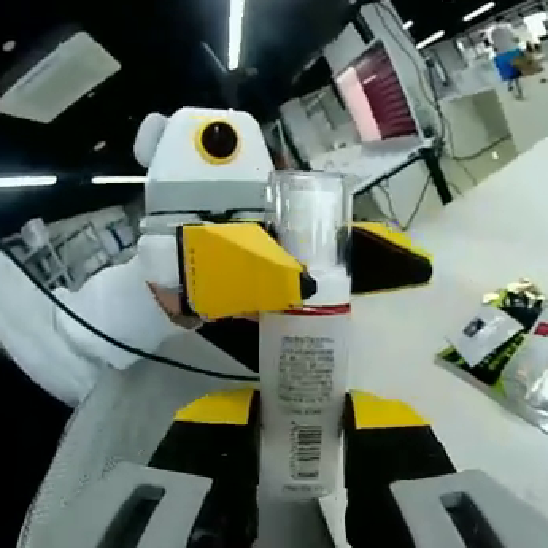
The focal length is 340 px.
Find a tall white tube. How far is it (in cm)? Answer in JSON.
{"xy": [304, 340], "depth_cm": 9.5}
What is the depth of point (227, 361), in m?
0.377
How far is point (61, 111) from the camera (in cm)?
235.0
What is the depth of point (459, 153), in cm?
337.6
